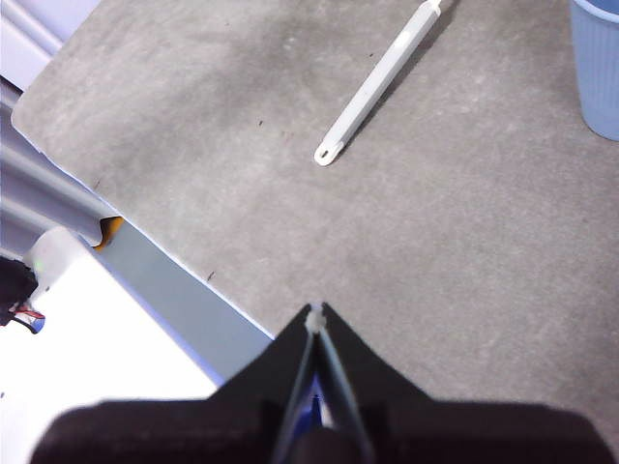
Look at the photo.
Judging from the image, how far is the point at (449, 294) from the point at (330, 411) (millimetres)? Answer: Approx. 198 mm
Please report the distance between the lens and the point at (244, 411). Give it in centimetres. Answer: Approx. 5.6 cm
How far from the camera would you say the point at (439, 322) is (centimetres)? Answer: Approx. 27.7 cm
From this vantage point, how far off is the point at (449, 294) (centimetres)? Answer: Approx. 28.2 cm
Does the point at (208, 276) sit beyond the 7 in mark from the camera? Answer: Yes
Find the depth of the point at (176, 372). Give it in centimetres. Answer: Approx. 34.2 cm
